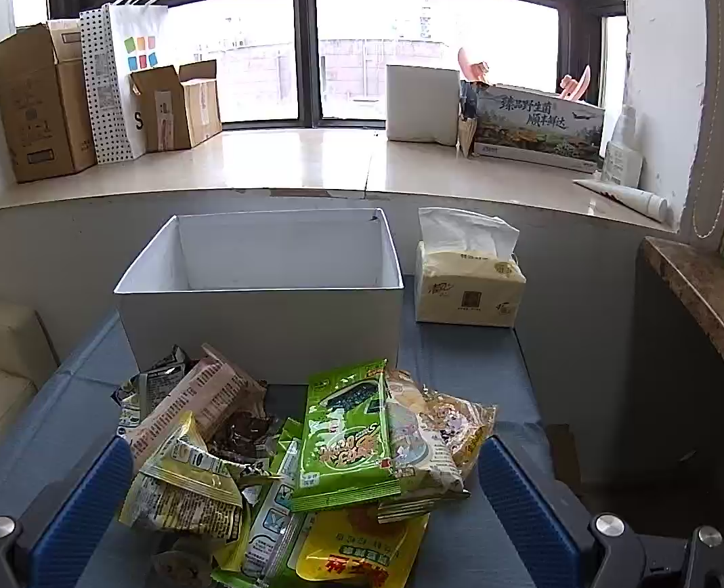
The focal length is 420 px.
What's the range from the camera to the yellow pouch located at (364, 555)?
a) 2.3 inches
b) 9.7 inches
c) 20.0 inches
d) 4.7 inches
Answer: b
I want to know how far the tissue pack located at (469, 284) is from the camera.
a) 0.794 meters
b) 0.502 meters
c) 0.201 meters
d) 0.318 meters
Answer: b
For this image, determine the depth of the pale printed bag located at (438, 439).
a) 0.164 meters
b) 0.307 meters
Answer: b
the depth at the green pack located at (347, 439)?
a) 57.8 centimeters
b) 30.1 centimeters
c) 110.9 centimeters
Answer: b
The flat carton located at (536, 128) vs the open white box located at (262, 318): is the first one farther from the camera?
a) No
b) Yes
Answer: b
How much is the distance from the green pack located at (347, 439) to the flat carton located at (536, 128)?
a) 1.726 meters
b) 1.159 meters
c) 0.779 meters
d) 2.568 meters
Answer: c
